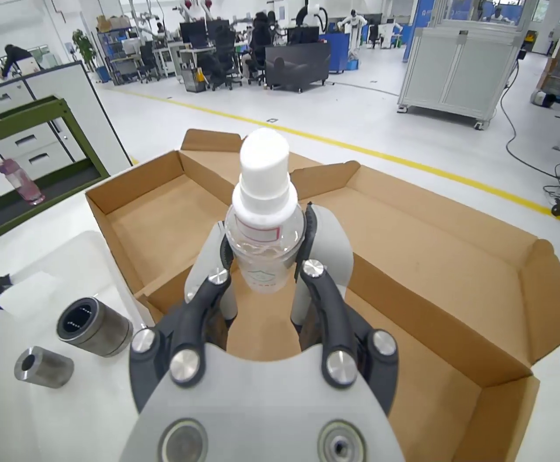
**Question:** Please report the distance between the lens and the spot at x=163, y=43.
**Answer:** 4.719 m from the camera.

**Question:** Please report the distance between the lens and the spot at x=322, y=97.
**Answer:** 3.107 m from the camera.

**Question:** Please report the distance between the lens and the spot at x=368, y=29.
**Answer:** 5.986 m from the camera.

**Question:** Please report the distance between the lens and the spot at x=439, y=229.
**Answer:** 0.346 m from the camera.

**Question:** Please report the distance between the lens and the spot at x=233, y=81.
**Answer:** 4.086 m from the camera.

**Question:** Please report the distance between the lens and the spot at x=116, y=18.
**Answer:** 4.453 m from the camera.

